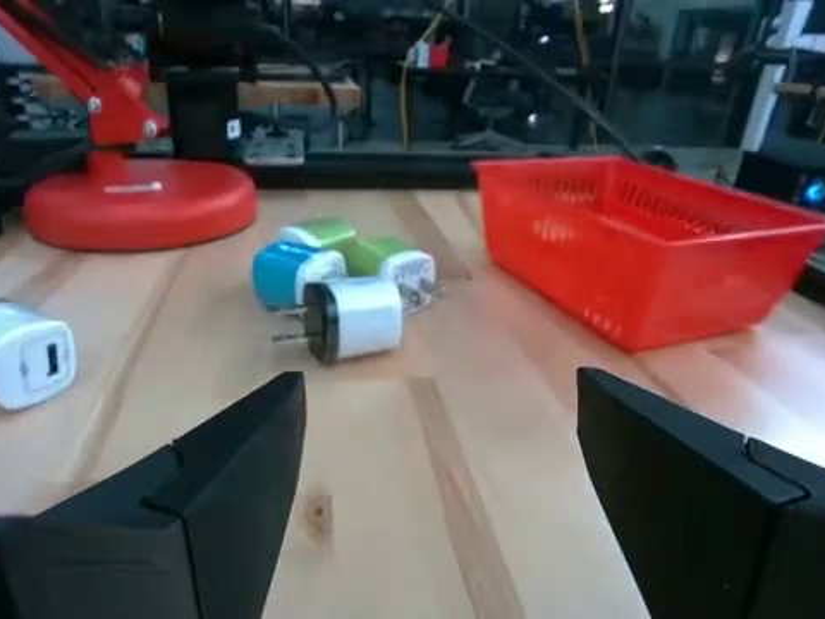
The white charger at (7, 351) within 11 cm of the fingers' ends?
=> no
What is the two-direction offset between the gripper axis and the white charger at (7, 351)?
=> 14.0 cm to the left, 2.3 cm down
